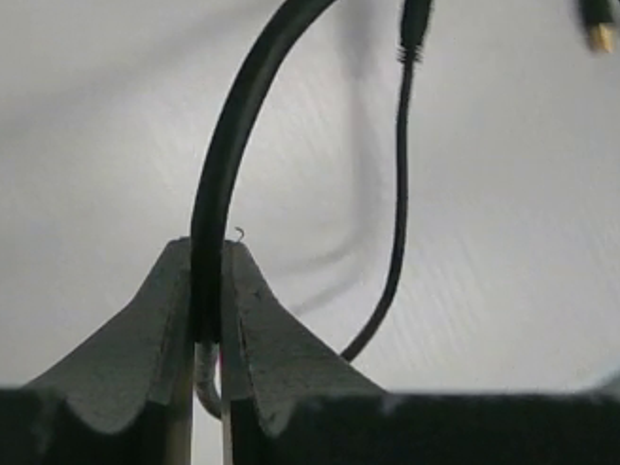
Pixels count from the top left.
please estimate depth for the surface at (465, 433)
3.4 cm.
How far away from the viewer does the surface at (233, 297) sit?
10.8 cm.
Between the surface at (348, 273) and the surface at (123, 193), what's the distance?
11.6 cm.
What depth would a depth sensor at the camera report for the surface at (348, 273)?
36.9 cm.
